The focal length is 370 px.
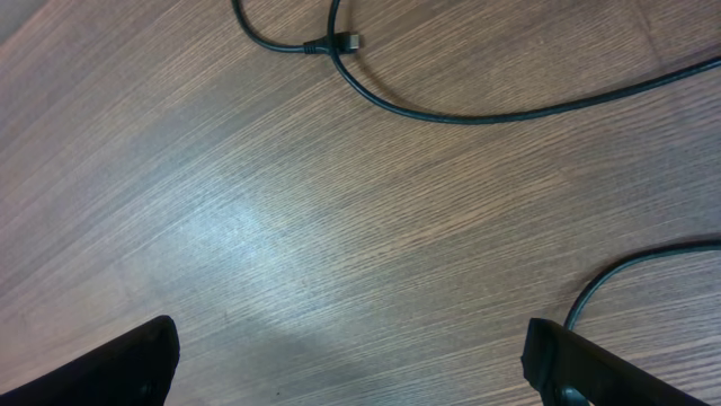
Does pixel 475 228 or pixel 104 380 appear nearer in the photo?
pixel 104 380

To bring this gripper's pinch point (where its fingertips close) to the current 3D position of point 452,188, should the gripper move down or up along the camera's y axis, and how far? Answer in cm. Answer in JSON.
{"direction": "up", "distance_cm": 4.5}

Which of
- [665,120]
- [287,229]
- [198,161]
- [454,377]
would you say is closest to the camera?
[665,120]

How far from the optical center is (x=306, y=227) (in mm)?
305

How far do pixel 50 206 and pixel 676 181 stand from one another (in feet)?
1.848

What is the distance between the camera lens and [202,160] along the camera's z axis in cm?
33.3

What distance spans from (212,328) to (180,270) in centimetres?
6.3

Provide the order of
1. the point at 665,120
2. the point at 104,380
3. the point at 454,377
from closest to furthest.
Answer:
1. the point at 104,380
2. the point at 665,120
3. the point at 454,377

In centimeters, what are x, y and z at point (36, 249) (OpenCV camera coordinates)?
(-35.9, 5.3, 40.6)

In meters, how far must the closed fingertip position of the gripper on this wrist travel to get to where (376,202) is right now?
0.195

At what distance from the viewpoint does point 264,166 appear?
0.314 meters

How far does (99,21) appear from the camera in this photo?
0.362 meters

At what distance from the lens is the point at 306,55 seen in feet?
0.976

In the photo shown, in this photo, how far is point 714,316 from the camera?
0.740 ft

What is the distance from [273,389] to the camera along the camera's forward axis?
323 mm

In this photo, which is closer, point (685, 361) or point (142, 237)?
point (685, 361)

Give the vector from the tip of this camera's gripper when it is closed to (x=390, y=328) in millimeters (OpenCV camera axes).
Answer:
(27, 65, 193)

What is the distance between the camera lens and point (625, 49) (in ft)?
0.761

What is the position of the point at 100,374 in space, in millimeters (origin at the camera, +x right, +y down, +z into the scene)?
(-47, 32, 66)

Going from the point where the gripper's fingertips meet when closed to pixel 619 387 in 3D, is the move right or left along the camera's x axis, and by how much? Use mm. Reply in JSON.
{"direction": "right", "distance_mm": 47}

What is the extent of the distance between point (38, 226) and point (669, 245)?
0.579 m

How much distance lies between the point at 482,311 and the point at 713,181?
0.536 feet

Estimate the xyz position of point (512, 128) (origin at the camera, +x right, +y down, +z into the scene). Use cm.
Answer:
(10.9, -5.2, 25.4)

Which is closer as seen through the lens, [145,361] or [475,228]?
[145,361]

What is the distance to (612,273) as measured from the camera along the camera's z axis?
239 millimetres

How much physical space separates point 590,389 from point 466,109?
0.221 metres

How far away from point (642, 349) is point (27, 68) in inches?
24.34
